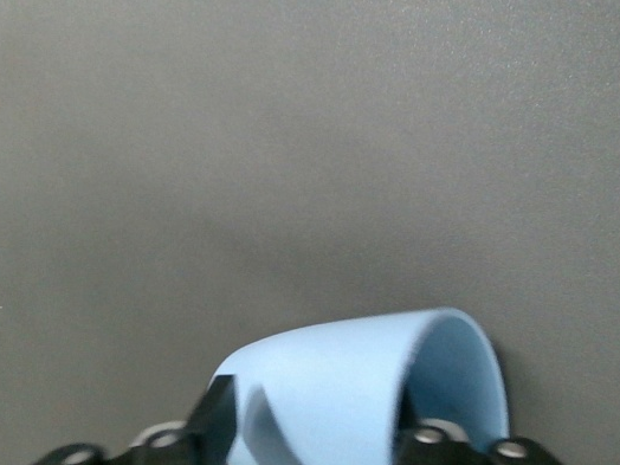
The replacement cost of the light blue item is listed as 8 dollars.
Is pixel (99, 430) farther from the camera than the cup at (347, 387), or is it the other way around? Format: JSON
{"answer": "pixel (99, 430)"}

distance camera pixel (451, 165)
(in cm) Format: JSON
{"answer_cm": 18.7}

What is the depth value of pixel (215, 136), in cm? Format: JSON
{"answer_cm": 26.0}

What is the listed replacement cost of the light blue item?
8 dollars

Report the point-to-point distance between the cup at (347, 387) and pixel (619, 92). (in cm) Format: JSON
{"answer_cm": 13.8}

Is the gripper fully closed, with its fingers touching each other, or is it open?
The gripper is open, with its fingers held apart around an object.

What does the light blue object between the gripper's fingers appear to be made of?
It appears to be made of plastic.

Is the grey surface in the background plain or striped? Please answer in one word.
Plain

